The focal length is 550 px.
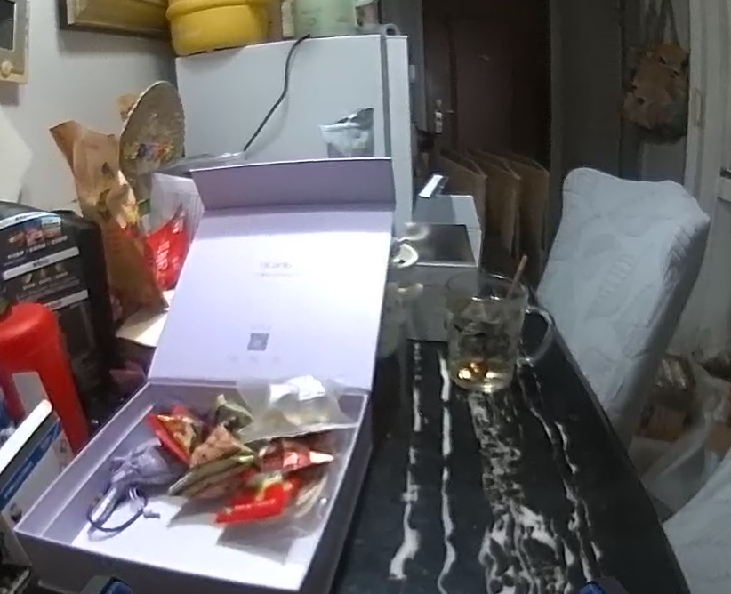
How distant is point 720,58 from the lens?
5.081 ft

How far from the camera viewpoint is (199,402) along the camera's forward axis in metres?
0.493

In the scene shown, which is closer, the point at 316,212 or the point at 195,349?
the point at 195,349

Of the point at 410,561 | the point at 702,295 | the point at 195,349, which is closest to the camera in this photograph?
the point at 410,561

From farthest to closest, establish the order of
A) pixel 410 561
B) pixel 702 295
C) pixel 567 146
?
pixel 567 146, pixel 702 295, pixel 410 561

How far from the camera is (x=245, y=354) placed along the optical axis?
1.627ft

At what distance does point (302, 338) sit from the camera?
1.629 ft

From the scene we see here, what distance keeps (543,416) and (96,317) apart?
0.485 meters

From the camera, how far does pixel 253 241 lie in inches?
22.64

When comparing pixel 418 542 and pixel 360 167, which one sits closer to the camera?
pixel 418 542

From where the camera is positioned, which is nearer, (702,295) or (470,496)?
(470,496)

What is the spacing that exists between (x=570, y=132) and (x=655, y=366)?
325.1 cm

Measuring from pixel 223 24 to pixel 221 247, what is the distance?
730 millimetres

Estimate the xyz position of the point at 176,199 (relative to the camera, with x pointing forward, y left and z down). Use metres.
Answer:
(0.734, 0.260, -0.145)

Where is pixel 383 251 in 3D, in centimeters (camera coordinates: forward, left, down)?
(53.9, -1.8, -4.5)

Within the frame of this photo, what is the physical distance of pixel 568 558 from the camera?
0.340 meters

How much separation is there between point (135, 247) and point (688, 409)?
5.629 ft

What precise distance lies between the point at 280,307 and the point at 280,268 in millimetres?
46

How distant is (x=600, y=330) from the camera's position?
2.541 ft

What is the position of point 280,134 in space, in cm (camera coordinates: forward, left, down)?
(115.7, 18.0, -36.0)

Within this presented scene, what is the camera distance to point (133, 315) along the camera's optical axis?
2.002 ft

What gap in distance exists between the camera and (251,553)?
0.353 meters

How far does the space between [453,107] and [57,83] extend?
333.8 cm
